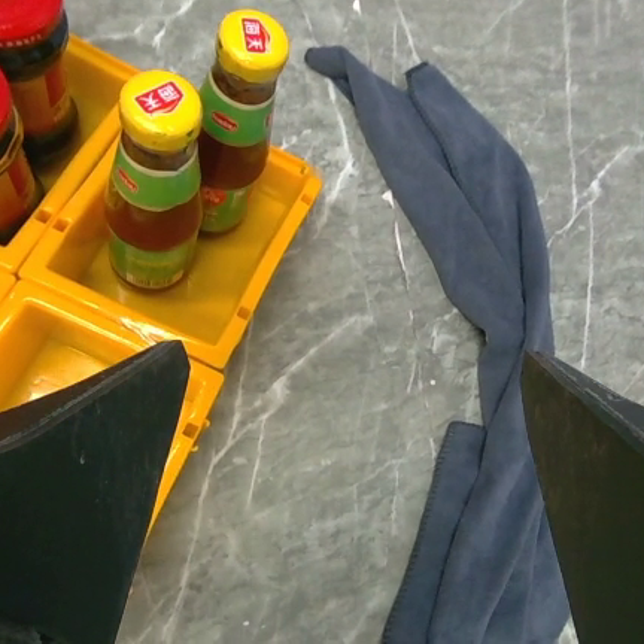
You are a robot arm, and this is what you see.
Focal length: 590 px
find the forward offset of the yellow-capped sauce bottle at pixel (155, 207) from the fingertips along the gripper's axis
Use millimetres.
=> 130 millimetres
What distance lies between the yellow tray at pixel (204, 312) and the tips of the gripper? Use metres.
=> 0.282 metres
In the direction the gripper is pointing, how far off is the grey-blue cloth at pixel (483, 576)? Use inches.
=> 1.0 inches
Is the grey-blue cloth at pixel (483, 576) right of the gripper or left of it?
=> Right
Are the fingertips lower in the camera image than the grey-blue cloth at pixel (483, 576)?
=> No
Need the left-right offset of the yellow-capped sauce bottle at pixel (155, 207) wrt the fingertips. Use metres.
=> Left: 0.104 metres
